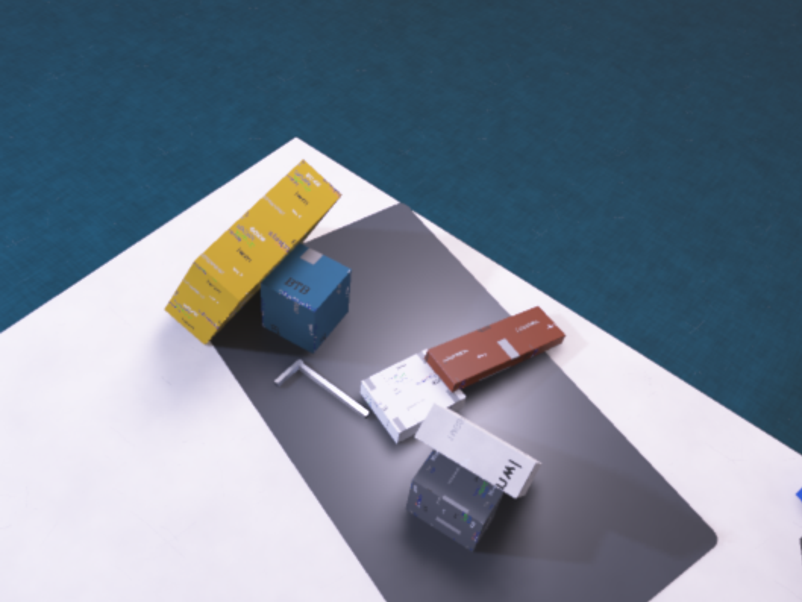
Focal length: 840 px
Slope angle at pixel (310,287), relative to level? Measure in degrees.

0

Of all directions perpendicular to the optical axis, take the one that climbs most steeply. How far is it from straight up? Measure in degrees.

50

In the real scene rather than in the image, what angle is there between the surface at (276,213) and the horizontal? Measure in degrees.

25

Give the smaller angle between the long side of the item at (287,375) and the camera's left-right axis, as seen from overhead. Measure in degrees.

38

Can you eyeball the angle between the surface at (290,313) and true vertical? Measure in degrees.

0

